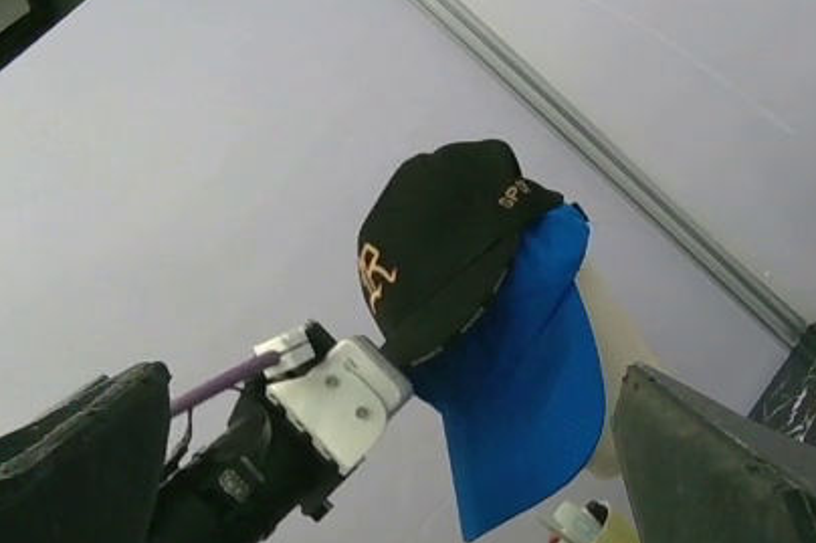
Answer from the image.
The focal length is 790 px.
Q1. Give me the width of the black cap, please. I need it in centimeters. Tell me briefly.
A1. Best guess: 15.5 centimeters.

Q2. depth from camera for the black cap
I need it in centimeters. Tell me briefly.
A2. Somewhere near 54.2 centimeters.

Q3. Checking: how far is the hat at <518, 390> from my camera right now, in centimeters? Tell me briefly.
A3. Somewhere near 50.5 centimeters.

